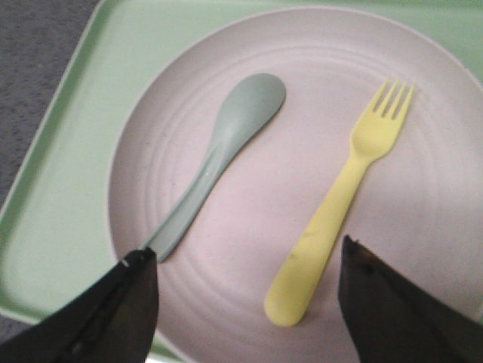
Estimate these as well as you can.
To grab the tray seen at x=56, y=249, do I steer left or right? -> Left.
Gripper aimed at the plate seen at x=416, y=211, within 4 cm? -> No.
Estimate how much forward motion is left before the fingertips draw even with the tray. Report lengths in cm. -> Approximately 11.5 cm.
What's the planar correction from the current tool axis to the fork? Report lengths in cm. -> 8.1 cm to the right, then 1.5 cm up.
Still short of the plate after the jaws advance 8 cm straight ahead? -> Yes.
how much further does the gripper need to advance to be level with the fork
Report lengths in cm. -> Approximately 12.9 cm.
